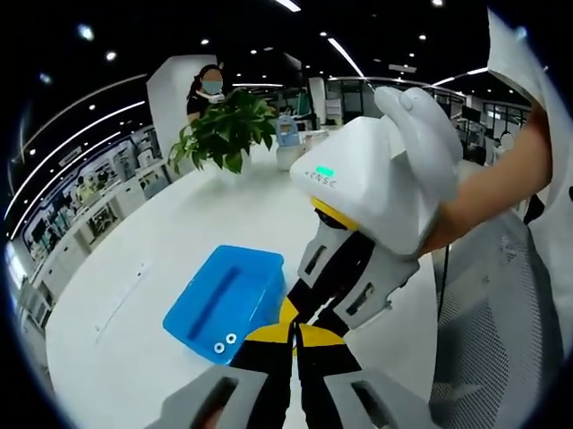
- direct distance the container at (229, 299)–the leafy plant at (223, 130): 44 centimeters
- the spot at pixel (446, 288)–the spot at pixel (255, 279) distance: 32 centimeters
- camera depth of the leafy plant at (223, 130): 45 centimeters
